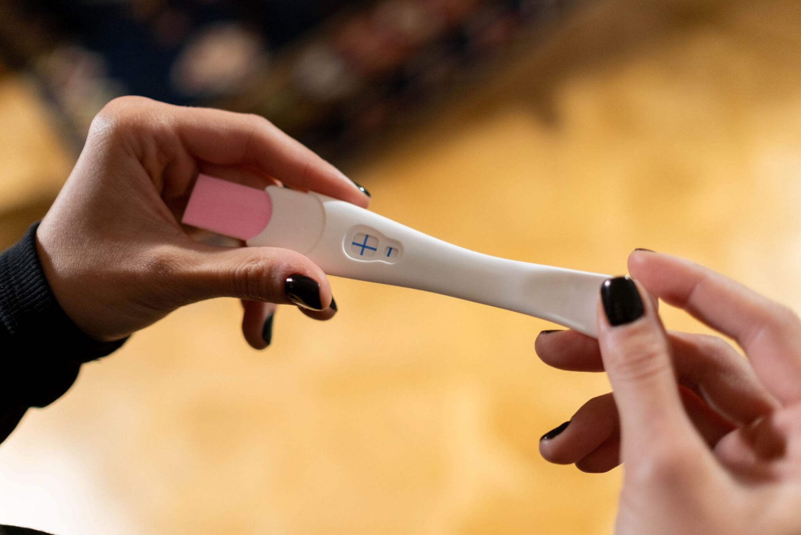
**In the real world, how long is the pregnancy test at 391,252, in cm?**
It comes to about 12.8 centimeters.

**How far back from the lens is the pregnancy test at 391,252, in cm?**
Approximately 19.2 centimeters.

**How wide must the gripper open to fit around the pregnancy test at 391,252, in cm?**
I'd put it at 1.8 centimeters.

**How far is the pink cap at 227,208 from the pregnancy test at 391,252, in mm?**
They're about 55 millimeters apart.

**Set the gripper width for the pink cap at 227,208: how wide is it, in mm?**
About 17 millimeters, judging by the image.

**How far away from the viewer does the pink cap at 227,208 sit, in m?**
Estimated at 0.201 meters.

